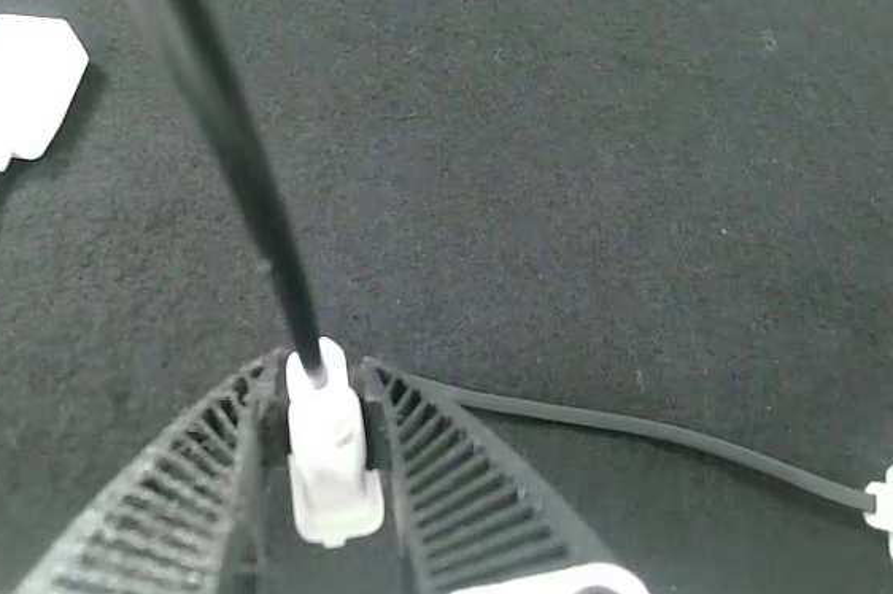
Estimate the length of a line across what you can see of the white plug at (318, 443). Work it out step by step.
True size ≈ 1.2 cm
Opposite edges: (290, 446), (365, 438)
Size in pixels = √((365 − 290)² + (446 − 438)²) = 75 px
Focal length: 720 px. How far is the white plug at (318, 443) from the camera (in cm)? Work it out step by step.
Distance = focal length × true size / size in pixels = 720 × 1.2 / 75 = 11.5 cm
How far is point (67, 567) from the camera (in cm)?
8.3
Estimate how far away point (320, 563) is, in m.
0.192
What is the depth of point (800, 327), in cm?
21.7
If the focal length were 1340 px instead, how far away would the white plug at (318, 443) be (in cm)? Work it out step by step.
Distance = focal length × true size / size in pixels = 1340 × 1.2 / 75 = 21.4 cm
